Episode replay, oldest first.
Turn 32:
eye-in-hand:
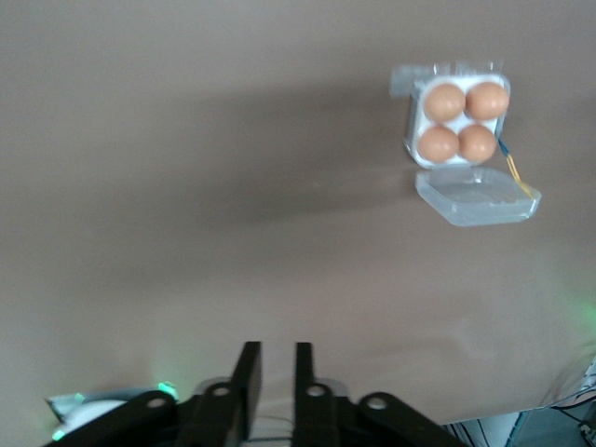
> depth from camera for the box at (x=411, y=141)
42.5 cm
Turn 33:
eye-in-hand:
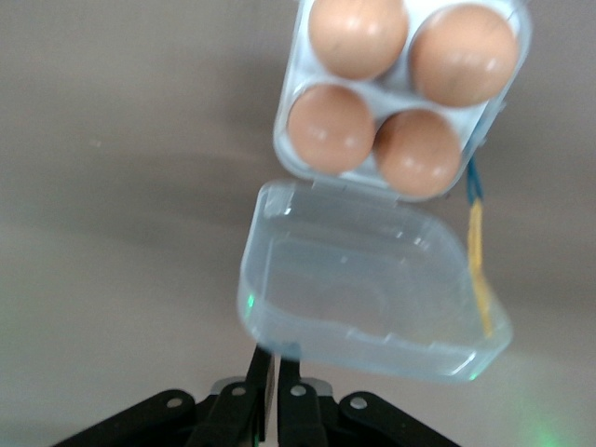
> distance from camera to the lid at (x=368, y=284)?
25.3 cm
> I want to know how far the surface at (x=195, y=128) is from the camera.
21.5 cm
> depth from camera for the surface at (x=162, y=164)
23.0 cm
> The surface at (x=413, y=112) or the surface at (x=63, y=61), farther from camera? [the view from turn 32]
the surface at (x=413, y=112)
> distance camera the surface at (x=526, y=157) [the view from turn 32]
47.5 cm
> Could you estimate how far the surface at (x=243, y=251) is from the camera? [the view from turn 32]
49.0 cm
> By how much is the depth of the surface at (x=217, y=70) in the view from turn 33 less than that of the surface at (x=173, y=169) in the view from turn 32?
22.2 cm
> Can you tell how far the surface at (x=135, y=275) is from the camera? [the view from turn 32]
48.5 cm
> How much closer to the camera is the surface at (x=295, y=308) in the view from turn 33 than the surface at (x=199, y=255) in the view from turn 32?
24.7 cm
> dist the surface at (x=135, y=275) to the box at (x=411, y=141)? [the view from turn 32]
39.5 cm
